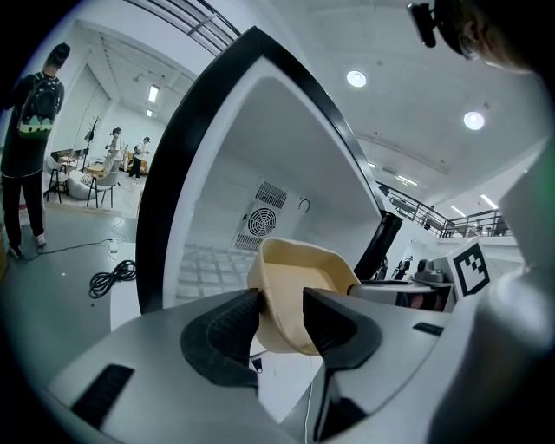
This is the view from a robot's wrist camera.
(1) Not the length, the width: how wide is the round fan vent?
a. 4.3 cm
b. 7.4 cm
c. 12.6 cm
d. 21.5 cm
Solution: b. 7.4 cm
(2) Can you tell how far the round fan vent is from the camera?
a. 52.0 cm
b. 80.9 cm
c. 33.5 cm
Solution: c. 33.5 cm
